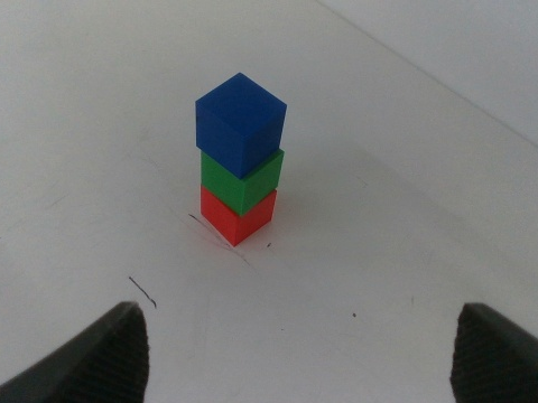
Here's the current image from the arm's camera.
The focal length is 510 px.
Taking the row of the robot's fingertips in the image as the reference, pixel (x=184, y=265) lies above it.
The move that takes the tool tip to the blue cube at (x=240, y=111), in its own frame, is 0.033 m left, 0.007 m up and 0.273 m forward.
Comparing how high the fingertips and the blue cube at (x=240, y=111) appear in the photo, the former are lower.
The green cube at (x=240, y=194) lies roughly 0.304 m from the fingertips.
